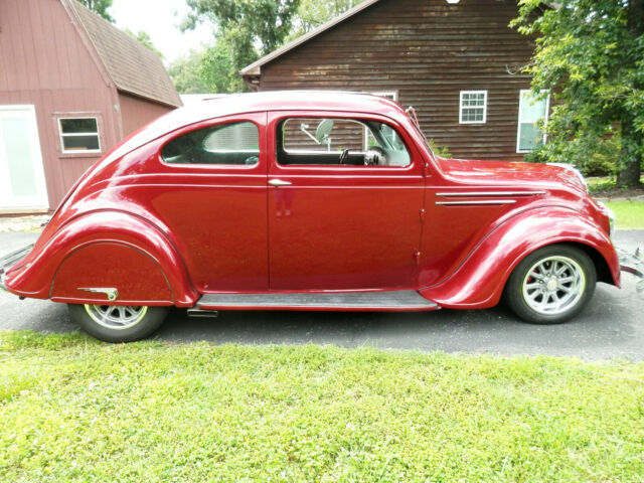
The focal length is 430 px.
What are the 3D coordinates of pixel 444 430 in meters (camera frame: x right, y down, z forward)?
(0.66, 1.02, 2.33)

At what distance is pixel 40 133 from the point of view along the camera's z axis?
35.8 feet

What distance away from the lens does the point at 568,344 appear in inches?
130

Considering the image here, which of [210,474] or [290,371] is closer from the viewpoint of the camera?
[210,474]

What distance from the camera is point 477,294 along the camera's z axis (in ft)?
11.1

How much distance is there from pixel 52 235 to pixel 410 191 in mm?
2793

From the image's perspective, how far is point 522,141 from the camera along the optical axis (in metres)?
14.0

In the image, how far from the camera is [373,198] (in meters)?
3.43

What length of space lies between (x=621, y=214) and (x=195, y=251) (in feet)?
26.1

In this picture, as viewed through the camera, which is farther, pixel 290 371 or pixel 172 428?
pixel 290 371

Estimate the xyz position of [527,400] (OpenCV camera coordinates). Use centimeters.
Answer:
(121, 94, 254)

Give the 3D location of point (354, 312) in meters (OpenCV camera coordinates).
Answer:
(0.31, 0.67, 4.07)

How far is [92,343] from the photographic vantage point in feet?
11.3

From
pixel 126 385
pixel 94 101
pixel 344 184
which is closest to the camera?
pixel 126 385

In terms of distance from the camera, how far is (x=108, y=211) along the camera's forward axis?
3271 mm

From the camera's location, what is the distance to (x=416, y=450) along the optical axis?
2188 millimetres

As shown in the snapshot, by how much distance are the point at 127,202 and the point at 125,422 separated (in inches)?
64.7

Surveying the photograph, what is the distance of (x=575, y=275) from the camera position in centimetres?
357

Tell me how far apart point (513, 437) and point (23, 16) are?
13280 mm

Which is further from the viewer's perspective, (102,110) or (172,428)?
(102,110)

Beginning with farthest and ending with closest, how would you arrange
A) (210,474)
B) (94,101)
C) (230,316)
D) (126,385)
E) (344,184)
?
(94,101) > (230,316) > (344,184) > (126,385) > (210,474)

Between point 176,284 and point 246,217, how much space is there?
0.74 meters

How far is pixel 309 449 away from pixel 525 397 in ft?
4.40
